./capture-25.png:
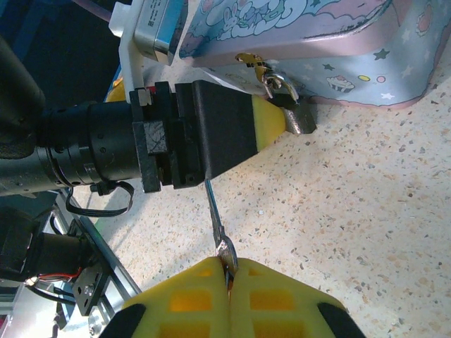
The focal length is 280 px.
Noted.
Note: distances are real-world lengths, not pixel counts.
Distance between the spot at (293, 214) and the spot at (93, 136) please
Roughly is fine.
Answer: 0.14 meters
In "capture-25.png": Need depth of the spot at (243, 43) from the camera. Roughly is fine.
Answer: 0.17 meters
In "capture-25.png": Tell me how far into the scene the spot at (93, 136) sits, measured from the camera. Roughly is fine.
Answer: 0.16 meters
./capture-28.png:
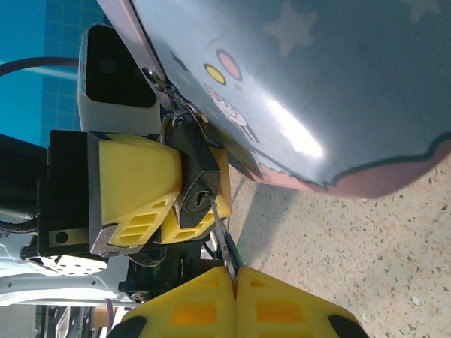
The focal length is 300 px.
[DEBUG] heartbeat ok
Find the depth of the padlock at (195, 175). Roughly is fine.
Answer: 0.10 meters
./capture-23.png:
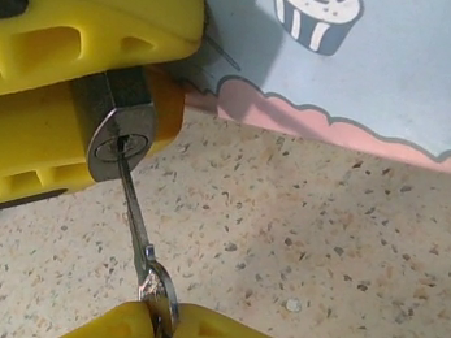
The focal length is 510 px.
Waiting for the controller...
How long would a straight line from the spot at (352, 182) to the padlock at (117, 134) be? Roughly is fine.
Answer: 0.09 meters
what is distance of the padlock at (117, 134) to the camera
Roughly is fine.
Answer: 0.09 meters
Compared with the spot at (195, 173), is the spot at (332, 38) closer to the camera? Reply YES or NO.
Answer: YES
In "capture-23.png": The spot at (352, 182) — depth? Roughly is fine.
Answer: 0.16 meters
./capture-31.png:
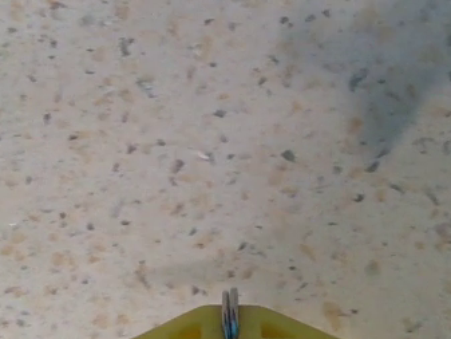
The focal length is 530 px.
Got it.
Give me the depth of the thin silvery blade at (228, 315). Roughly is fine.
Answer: 0.09 meters
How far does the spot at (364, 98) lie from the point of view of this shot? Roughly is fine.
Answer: 0.11 meters
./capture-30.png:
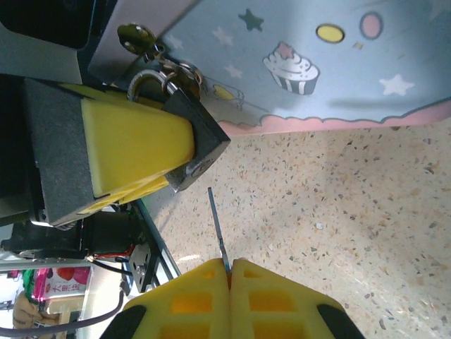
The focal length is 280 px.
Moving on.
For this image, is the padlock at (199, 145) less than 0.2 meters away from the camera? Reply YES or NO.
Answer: YES
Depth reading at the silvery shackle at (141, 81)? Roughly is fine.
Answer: 0.12 meters
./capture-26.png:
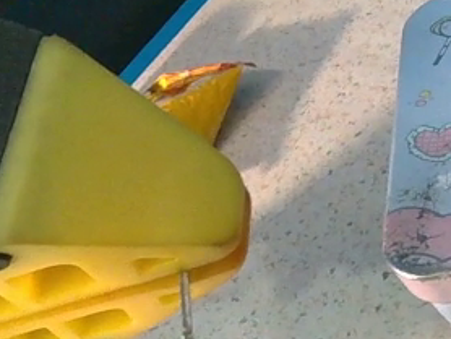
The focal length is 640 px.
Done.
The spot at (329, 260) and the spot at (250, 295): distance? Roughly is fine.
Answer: 0.05 meters
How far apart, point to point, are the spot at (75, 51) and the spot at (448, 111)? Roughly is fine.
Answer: 0.15 meters
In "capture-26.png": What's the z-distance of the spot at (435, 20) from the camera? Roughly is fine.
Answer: 0.24 meters
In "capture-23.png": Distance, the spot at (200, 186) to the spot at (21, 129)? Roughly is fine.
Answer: 0.10 meters
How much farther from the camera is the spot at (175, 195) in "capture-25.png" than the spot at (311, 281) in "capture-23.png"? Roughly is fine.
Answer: 0.15 meters
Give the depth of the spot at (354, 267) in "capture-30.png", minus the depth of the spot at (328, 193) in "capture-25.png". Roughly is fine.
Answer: -0.05 meters
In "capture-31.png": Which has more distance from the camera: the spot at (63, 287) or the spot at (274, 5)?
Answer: The spot at (63, 287)
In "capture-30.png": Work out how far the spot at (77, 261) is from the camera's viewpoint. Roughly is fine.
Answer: 0.37 meters
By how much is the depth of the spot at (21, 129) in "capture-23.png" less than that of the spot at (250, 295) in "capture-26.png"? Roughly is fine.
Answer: 0.21 meters
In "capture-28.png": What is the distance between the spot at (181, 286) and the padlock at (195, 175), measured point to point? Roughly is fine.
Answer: 0.04 meters
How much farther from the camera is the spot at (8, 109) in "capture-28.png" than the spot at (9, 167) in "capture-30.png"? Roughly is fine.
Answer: 0.51 meters
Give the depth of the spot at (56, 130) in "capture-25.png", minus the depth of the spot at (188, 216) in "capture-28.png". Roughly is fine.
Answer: 0.04 meters
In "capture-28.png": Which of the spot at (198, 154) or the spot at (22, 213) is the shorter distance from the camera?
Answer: The spot at (198, 154)
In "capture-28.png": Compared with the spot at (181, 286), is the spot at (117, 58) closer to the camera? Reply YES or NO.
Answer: NO
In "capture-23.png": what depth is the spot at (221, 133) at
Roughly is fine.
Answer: 0.20 meters
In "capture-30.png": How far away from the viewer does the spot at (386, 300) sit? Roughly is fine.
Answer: 0.12 meters
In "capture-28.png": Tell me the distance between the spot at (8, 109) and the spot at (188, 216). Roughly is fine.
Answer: 0.69 meters
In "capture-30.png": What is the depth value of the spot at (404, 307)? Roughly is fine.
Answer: 0.11 meters
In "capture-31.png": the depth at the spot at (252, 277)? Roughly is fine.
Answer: 0.12 meters
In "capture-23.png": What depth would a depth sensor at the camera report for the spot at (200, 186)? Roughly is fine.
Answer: 0.19 meters
